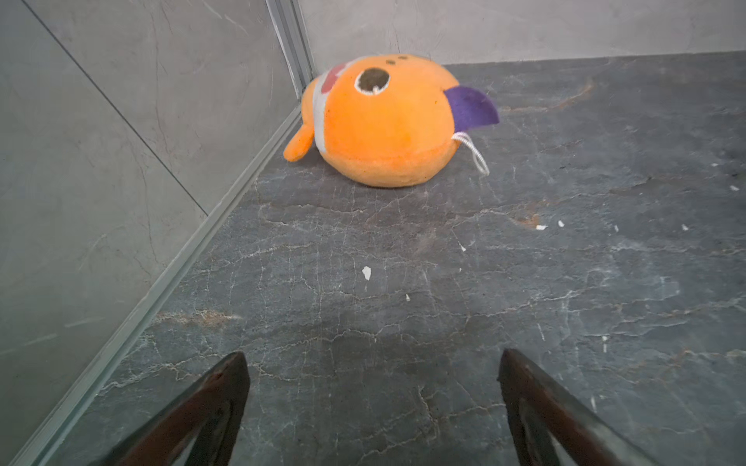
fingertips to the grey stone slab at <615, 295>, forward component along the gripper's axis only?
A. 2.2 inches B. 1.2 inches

A. 2.2 inches

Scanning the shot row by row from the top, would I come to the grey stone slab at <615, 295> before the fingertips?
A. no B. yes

B. yes

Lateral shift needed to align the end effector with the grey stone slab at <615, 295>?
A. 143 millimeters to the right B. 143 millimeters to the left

A. 143 millimeters to the right

